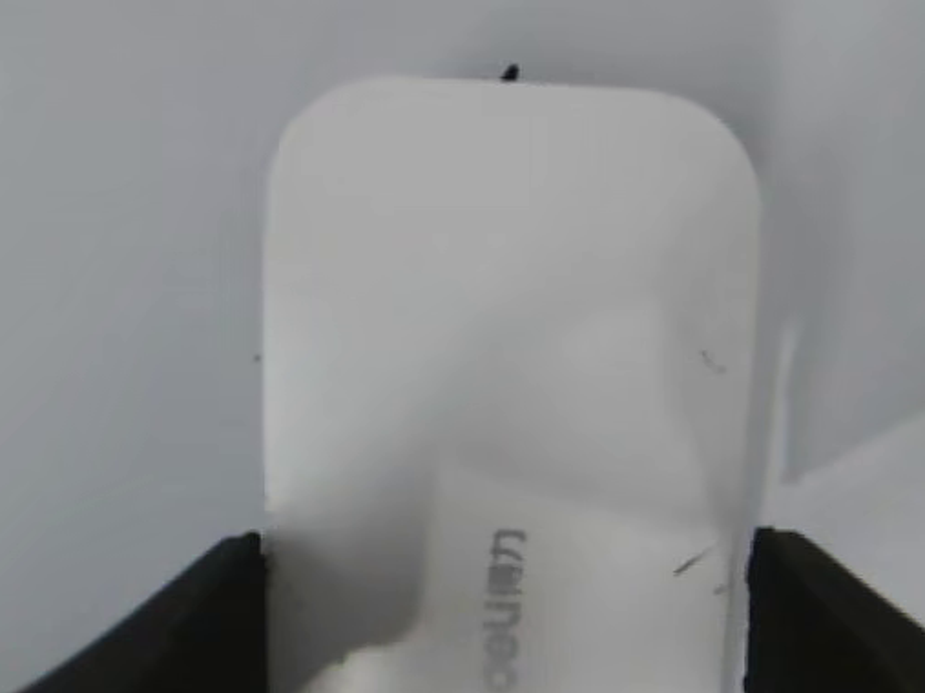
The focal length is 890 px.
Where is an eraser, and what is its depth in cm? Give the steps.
Position in the image: (504, 365)
Opposite edges: (265, 476), (738, 479)
Size in the image = sqrt((738 - 265)**2 + (479 - 476)**2) = 473 px
Actual size ~ 6.0 cm
Distance = focal length * actual size / size in the image = 890 * 6.0 / 473 = 11.3 cm
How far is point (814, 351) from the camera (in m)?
0.143
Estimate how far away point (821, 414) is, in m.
0.146
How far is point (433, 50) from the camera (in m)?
0.131
